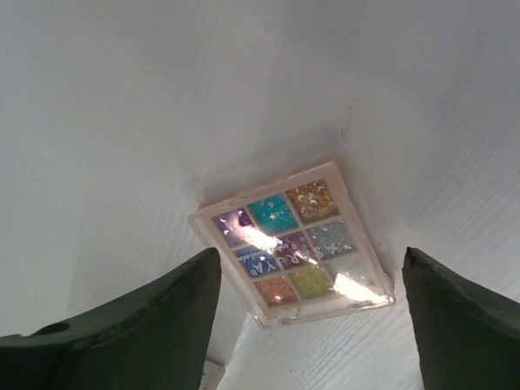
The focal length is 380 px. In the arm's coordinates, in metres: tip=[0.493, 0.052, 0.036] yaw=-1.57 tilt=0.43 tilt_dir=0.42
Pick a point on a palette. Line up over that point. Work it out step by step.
Palette: pixel (283, 229)
Where the gripper would land: (318, 235)
Gap right in the picture ~ -0.016 m
Gap up in the picture ~ 0.001 m
Picture right, in the arm's axes = (cos(yaw), sin(yaw)) = (cos(-1.57), sin(-1.57)) = (0.001, -1.000)
Picture up, in the arm's axes = (-sin(yaw), cos(yaw)) = (1.000, 0.001)
Move = gap right * picture right + gap up * picture up = -0.016 * (0.001, -1.000) + 0.001 * (1.000, 0.001) = (0.001, 0.016) m
Goal = tip + move = (0.493, 0.052) + (0.001, 0.016) = (0.494, 0.068) m
Distance to move = sqrt(0.001**2 + 0.016**2) = 0.016 m
Lined up already (within 0.02 m)? 0.016 < 0.02, so yes
